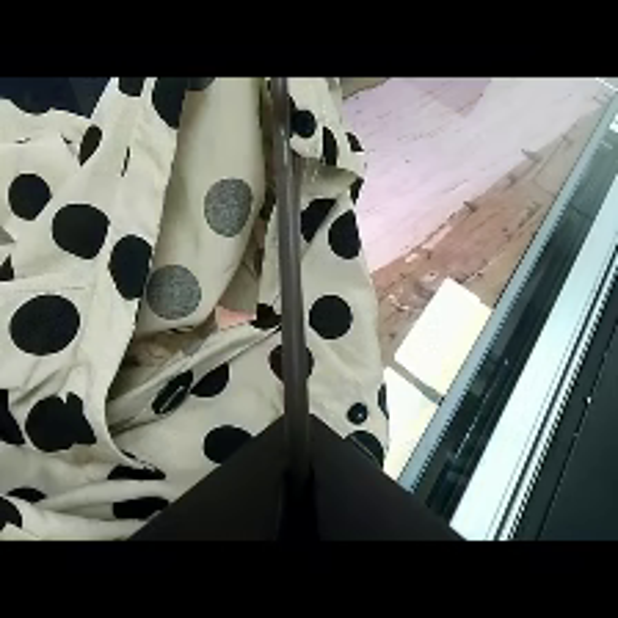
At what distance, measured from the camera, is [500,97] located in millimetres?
735

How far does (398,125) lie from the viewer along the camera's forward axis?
660 millimetres

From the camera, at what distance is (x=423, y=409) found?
1.506 feet

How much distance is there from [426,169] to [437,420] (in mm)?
273

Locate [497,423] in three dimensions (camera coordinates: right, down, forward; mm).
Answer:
(149, 73, 469)

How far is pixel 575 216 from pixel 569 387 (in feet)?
0.701

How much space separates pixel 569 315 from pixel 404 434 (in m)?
0.211

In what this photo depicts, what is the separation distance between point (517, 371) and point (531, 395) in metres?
0.023

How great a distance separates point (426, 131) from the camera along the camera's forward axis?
66.5 cm

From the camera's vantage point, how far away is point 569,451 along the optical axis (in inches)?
18.45

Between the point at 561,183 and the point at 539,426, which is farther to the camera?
the point at 561,183

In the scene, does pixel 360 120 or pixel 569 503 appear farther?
pixel 360 120

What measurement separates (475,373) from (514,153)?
0.970 ft

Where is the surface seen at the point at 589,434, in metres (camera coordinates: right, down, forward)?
(0.219, 0.083, 0.481)

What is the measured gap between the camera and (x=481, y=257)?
56.9cm

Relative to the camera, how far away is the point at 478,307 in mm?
533

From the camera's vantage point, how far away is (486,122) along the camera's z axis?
0.701 meters

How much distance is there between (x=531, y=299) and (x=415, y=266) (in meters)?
0.104

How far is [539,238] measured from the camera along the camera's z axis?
0.606 metres

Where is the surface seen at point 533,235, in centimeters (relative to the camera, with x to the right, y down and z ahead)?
(22.5, -7.8, 60.6)

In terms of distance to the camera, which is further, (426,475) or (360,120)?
(360,120)
